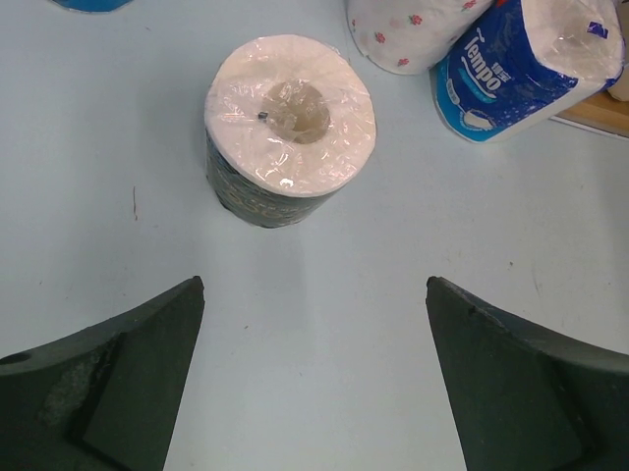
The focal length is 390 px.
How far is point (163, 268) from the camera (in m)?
0.279
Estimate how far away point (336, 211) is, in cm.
32.5
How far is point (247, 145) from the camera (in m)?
0.207
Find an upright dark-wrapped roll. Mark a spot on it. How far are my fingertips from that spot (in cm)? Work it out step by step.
Where the fingertips would meet: pixel (313, 284), depth ≈ 14.9 cm
Upright dark-wrapped roll: pixel (290, 128), depth ≈ 21.7 cm
Ahead = object depth − fingertip depth = 21.7 − 14.9 = 6.8 cm
Right of the fingertips ≈ -1.4 cm
Down from the fingertips ≈ -8.0 cm
Distance = √(ahead² + right² + down²) = √(6.8² + (-1.4)² + (-8.0)²) = 10.6 cm
